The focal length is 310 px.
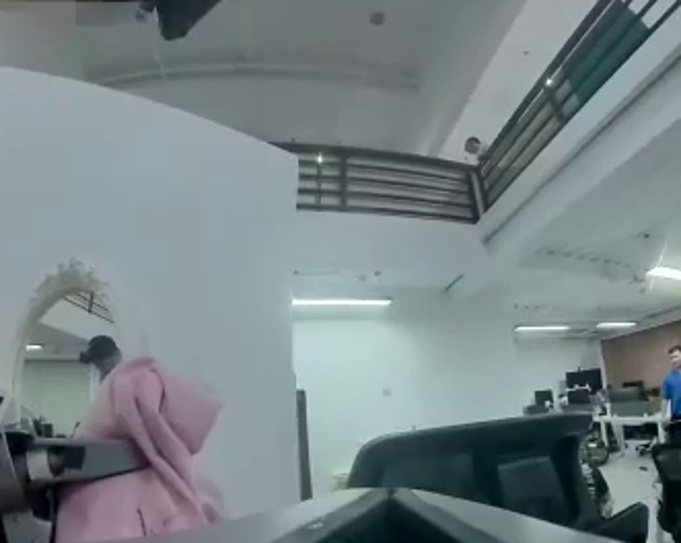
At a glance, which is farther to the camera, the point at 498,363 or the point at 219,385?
the point at 498,363

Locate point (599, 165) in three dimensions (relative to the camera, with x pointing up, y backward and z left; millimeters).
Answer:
(818, -1679, -1708)

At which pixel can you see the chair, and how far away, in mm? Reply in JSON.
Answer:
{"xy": [500, 469], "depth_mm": 266}

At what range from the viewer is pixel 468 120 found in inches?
184.03

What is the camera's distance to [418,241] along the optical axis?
3.169 m

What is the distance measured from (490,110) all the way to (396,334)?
3.888 m

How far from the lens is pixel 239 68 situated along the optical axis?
15.905 ft

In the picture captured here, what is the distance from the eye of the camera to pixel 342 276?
155.21 inches

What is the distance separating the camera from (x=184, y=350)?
0.923 meters

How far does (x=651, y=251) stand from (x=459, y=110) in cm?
339.9

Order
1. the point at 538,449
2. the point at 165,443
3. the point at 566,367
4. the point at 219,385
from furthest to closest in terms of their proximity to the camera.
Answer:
the point at 566,367, the point at 219,385, the point at 538,449, the point at 165,443

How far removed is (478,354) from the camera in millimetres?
4054

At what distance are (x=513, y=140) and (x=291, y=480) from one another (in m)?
3.591

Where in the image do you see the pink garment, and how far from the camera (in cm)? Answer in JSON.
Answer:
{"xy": [149, 449], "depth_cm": 22.6}

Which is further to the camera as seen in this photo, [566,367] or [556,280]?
[566,367]

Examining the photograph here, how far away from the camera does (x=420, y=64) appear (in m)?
4.770

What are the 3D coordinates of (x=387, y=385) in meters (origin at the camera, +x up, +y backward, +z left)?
(-1.465, -3.770, -0.587)

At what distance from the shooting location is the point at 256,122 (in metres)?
5.725

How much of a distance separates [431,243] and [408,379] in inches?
72.45
